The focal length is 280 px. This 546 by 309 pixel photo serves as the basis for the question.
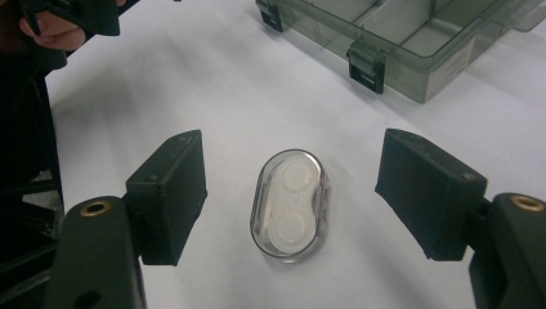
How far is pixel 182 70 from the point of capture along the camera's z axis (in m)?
0.285

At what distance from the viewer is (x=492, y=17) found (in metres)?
0.140

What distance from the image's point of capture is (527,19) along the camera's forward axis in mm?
135

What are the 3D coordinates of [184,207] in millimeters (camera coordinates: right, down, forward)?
(-25, 15, 81)

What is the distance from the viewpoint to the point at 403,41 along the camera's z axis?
198 mm

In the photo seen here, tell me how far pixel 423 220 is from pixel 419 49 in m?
0.158

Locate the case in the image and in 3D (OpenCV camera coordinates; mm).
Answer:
(290, 205), at (10, 28, 153)

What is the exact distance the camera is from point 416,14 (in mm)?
188

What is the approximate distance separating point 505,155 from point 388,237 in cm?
7.3

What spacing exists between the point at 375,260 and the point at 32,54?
1.026 feet

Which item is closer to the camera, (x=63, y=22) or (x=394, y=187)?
(x=394, y=187)

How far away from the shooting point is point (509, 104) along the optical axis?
15.3cm

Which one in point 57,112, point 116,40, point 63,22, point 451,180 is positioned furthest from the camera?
point 116,40

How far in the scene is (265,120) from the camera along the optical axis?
0.212 m

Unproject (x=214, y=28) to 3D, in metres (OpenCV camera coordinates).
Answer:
(-0.062, -0.135, 0.299)

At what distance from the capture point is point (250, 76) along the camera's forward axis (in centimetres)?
24.2

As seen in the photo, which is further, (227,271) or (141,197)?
(227,271)

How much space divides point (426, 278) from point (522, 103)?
0.109 meters
